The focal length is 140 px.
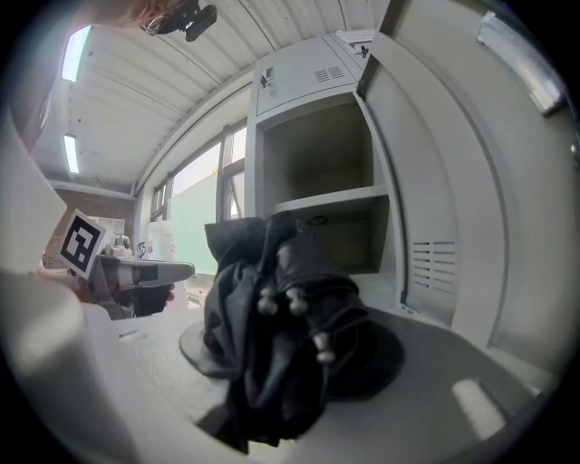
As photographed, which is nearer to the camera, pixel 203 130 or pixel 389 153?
pixel 389 153

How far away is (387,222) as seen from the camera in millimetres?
268

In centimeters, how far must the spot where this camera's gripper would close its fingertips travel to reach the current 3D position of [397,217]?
19.0

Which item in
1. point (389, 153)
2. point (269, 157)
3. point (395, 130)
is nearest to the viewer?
point (395, 130)

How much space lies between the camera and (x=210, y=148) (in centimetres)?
163.1

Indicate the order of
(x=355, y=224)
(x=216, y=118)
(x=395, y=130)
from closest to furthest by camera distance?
(x=395, y=130), (x=355, y=224), (x=216, y=118)

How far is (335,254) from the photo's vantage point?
0.599 meters

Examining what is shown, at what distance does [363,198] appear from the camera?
24.5cm

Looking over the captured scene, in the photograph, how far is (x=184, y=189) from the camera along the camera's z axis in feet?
6.003

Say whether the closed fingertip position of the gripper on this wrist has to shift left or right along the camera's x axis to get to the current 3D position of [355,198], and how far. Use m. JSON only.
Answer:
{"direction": "right", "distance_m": 0.136}

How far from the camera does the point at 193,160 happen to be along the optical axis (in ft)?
5.914

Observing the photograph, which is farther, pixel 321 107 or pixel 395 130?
pixel 321 107

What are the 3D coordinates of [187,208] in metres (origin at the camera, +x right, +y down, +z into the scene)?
(-1.482, -0.319, 1.684)

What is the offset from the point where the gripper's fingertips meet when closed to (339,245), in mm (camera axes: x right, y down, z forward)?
(228, 11, 488)

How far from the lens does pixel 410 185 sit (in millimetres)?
147

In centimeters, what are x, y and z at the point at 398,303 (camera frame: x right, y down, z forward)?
(16.8, 11.2, 16.5)

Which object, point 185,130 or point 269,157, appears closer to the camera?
point 269,157

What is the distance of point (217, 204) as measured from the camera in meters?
1.298

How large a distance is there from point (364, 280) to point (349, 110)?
452 mm

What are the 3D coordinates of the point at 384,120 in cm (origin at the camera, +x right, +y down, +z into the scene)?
(15.8, -18.6, 16.3)

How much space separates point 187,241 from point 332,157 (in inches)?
78.27

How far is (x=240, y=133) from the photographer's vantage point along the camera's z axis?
4.751 ft

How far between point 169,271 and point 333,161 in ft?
2.037

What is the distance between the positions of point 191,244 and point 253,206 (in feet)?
5.858

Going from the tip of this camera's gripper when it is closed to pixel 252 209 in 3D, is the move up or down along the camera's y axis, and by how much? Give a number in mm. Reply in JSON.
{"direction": "up", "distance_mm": 96}

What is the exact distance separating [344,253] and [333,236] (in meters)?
0.091

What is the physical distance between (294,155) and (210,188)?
1456 mm
